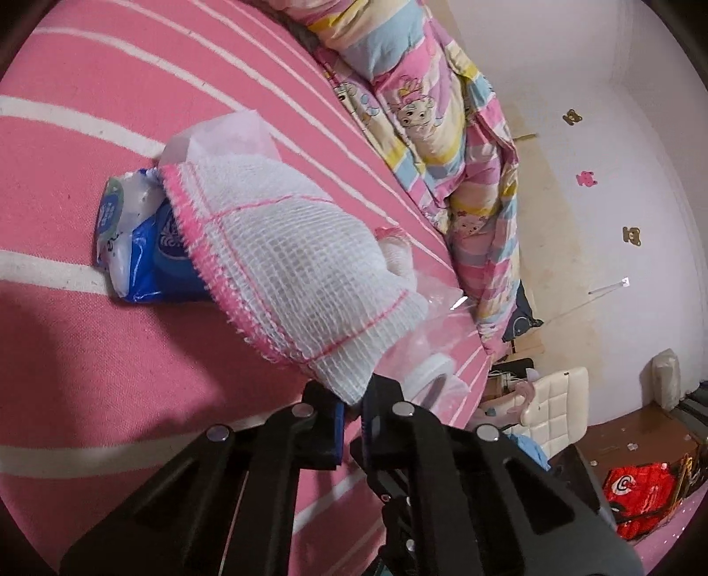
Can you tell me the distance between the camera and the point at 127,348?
2.95 inches

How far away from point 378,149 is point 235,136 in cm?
36.5

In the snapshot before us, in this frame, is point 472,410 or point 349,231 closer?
point 349,231

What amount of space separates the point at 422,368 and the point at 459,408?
412 millimetres

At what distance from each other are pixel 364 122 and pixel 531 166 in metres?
1.835

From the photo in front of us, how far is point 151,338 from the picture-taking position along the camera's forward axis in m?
0.085

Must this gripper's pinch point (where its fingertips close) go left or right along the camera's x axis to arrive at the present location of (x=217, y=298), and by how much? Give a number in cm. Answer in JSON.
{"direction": "left", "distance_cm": 4.1}

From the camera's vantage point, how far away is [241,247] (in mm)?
80

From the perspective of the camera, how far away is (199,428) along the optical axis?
9.1 cm

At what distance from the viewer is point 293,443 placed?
0.067 meters

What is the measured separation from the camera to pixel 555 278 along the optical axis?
55.96 inches

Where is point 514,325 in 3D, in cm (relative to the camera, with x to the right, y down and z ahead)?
(90.4, 20.2, 130.5)

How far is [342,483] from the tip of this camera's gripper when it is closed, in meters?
0.103

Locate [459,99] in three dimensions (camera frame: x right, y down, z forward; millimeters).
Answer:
(236, -415, 458)

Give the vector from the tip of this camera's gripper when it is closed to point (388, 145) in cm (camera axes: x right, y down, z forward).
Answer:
(6.3, -28.0, 28.6)

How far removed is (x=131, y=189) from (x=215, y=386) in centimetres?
9.0

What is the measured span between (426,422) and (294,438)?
1.58 inches

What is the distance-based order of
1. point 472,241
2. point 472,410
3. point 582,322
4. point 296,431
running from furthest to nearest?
point 582,322
point 472,241
point 472,410
point 296,431

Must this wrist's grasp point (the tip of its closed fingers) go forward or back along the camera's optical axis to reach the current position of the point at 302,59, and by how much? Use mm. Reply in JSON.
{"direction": "forward", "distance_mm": 133}

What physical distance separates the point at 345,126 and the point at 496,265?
2.031 feet

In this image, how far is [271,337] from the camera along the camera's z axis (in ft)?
0.273

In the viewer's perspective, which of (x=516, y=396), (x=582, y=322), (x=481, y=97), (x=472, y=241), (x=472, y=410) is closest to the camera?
(x=481, y=97)

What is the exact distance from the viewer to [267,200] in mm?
89

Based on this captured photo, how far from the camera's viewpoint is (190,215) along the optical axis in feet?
0.241

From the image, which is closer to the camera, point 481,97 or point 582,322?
point 481,97

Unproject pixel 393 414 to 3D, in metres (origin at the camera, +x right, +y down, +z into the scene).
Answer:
(0.013, 0.040, 0.079)

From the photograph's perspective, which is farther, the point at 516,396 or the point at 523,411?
the point at 516,396
